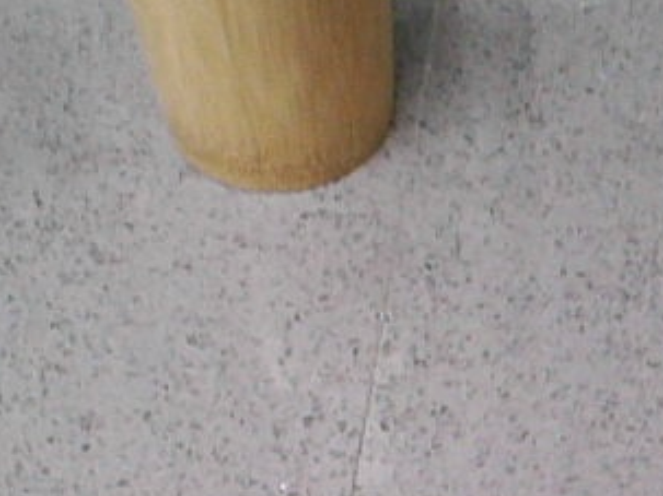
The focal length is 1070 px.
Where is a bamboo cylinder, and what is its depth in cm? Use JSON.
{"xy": [252, 29], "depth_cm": 29.7}
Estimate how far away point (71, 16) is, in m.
0.400
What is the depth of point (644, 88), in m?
0.385
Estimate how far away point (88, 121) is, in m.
0.372
